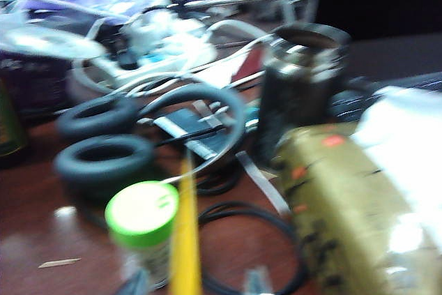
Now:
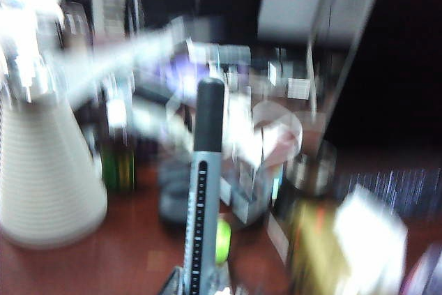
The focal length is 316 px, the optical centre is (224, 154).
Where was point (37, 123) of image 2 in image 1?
out of view
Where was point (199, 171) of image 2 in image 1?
moved
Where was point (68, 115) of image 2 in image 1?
out of view
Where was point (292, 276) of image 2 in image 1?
[295, 245]
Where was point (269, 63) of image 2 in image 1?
out of view
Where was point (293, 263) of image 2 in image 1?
[294, 224]
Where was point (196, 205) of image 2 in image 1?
moved
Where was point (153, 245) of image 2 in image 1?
[54, 238]
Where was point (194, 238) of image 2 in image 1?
moved
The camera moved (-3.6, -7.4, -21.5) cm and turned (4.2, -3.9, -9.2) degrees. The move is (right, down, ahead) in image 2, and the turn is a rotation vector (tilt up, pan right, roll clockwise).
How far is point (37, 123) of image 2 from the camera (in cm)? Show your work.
Match in image 1: out of view, so can't triangulate
Estimated depth ≈ 42.7 cm
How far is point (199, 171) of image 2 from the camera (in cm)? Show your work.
Match in image 1: it moved, so can't triangulate
Estimated depth ≈ 9.4 cm
